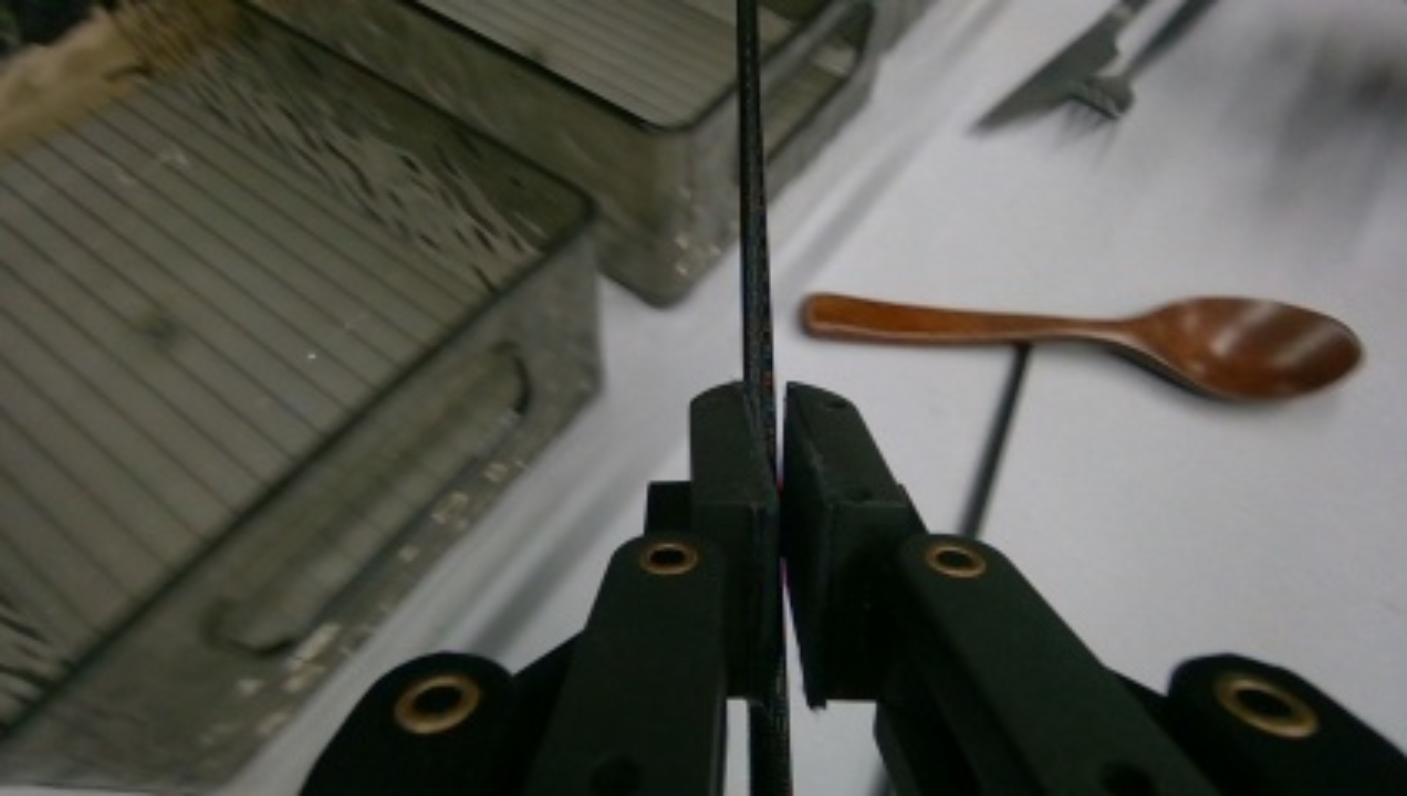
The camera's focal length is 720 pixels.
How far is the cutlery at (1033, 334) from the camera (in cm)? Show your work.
Actual span: about 18.0 cm
Opposite edges: (803, 318), (1359, 358)
Span in the image = sqrt((1359 - 803)^2 + (358 - 318)^2) = 557 px
Distance from the camera = focal length * actual span / span in the image = 720 * 18.0 / 557 = 23.3 cm
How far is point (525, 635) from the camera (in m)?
0.194
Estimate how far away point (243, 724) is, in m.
0.162
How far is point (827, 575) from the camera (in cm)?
7.7
